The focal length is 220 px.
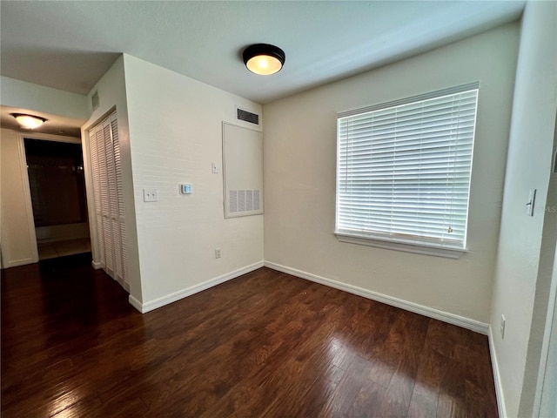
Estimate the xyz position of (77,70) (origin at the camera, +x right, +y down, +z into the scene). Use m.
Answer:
(-2.12, -1.46, 2.34)

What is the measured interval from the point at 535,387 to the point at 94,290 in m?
3.87

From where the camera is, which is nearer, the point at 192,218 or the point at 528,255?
the point at 528,255

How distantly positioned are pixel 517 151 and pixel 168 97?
117 inches

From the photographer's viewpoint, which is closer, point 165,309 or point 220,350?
point 220,350

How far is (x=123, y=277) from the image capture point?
9.26 ft

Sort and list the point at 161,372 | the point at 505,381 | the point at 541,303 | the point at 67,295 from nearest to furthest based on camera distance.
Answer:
the point at 541,303 < the point at 505,381 < the point at 161,372 < the point at 67,295

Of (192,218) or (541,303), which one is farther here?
(192,218)

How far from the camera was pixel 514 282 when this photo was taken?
121 cm

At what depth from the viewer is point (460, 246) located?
6.49 feet

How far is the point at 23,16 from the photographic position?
1.56 meters

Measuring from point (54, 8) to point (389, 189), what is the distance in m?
3.04

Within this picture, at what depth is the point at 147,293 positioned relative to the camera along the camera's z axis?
2307mm

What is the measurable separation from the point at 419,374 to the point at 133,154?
295 cm

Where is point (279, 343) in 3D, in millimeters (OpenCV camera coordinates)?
(11, 1106, 1825)

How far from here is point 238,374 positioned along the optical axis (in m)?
1.53

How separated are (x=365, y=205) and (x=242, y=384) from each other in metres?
2.01

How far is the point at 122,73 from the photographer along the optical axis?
2.09 metres

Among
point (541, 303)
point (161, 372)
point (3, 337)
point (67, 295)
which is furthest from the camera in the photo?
point (67, 295)

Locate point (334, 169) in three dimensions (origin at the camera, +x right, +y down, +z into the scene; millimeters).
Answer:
(682, -481, 2695)

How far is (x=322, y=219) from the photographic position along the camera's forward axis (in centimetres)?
286

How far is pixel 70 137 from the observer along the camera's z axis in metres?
3.89

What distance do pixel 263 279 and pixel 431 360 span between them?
1.99m
